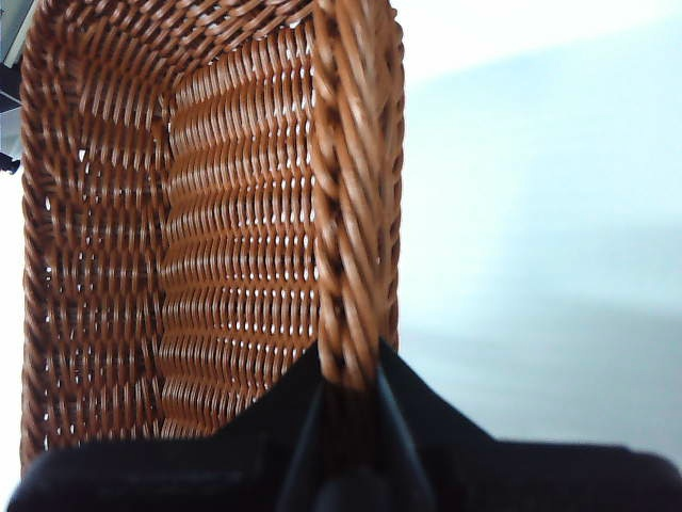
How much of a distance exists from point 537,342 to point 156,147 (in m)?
0.229

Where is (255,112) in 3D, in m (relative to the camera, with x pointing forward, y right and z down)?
(0.209, -0.041, -0.062)

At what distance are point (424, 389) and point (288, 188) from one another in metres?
0.116

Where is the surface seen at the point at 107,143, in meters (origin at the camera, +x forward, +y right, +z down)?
(0.237, -0.119, -0.055)

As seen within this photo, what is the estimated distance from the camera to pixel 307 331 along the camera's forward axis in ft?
0.600

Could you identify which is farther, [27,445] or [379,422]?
[27,445]

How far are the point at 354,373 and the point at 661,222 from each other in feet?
0.727

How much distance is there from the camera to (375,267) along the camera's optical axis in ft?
0.364

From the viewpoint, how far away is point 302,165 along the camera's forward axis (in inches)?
7.48

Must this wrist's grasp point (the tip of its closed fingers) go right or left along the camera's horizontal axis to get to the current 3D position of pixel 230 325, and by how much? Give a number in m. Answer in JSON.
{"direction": "left", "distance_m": 0.052}

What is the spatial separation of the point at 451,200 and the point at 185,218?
6.88 inches

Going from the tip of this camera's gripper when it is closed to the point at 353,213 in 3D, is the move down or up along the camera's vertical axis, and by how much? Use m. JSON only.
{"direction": "up", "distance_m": 0.035}

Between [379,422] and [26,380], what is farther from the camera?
[26,380]

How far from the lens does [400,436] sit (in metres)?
0.089

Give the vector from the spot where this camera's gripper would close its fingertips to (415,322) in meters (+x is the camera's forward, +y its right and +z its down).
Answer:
(0.175, 0.042, 0.018)

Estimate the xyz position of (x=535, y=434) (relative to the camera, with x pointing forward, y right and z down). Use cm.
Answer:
(24.9, 9.6, 9.3)

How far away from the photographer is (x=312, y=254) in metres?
0.185

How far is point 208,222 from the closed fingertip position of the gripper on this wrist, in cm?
12.2

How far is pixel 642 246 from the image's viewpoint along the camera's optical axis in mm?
253

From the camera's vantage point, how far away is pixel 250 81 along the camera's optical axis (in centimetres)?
21.1

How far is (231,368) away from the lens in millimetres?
208

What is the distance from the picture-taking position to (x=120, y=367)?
23.1 centimetres

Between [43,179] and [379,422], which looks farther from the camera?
[43,179]

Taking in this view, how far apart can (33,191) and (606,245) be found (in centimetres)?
28.5

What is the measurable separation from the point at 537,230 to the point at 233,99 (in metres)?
0.186

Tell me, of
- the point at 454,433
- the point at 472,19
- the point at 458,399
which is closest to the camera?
the point at 454,433

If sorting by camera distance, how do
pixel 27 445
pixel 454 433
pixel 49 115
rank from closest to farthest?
pixel 454 433 < pixel 27 445 < pixel 49 115
